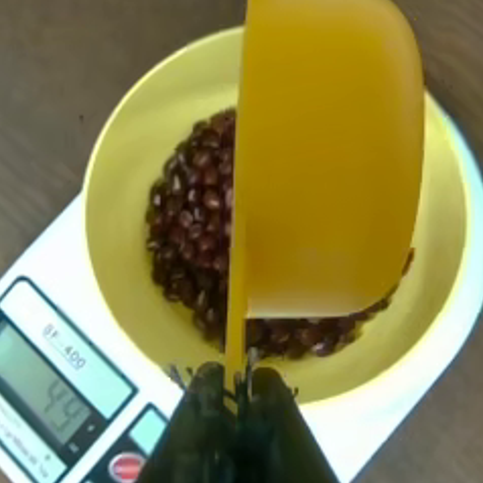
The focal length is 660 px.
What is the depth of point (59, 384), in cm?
25.9
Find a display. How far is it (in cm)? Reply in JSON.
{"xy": [15, 360], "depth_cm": 26.4}
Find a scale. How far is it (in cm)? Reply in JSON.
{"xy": [59, 398], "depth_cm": 25.8}
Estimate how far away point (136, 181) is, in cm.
23.4
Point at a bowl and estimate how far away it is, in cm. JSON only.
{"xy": [185, 90], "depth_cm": 23.1}
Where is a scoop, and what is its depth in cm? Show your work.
Position in the image: (329, 86)
Edge pixels: (235, 179), (419, 191)
Apparent span = sqrt((419 - 235)^2 + (191 - 179)^2) = 184 px
True span: about 3.1 cm
Distance from the camera = focal length * true span / apparent span = 660 * 3.1 / 184 = 11.1 cm
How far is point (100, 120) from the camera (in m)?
0.31
